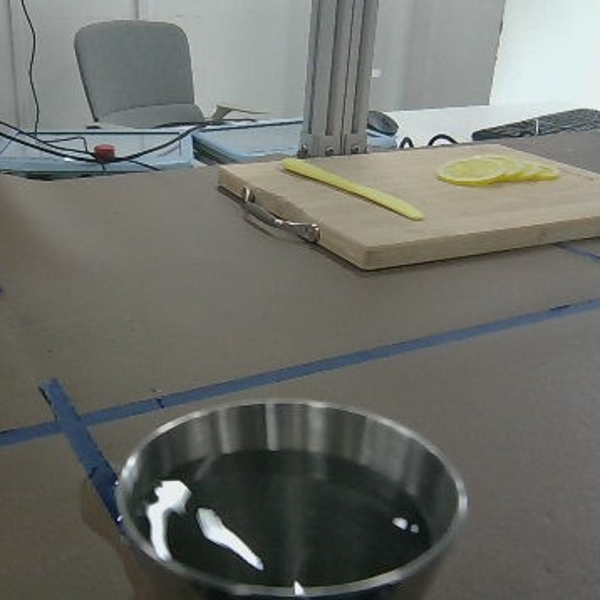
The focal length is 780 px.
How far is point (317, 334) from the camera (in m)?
0.432
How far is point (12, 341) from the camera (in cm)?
41.6
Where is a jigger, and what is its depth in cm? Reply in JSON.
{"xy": [272, 513], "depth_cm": 21.4}
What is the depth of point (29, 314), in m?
0.448
